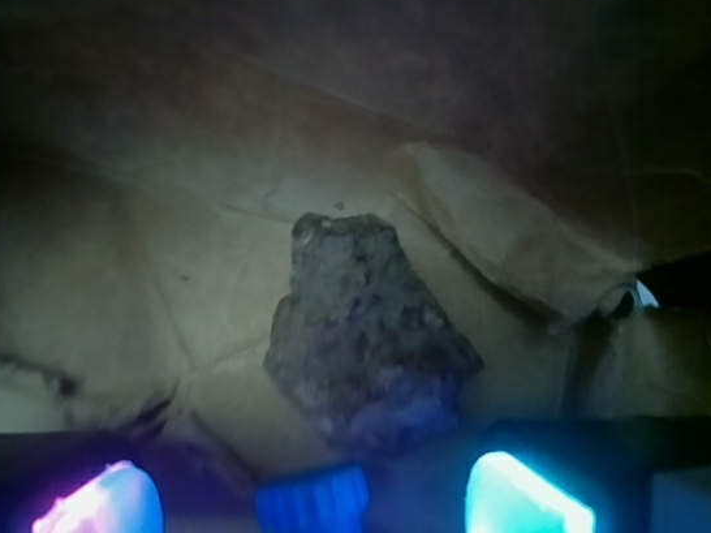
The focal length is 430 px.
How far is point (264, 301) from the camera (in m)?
0.091
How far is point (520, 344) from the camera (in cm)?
8.6
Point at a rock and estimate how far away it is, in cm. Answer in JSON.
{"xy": [367, 356], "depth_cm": 6.5}
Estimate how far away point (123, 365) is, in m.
0.085
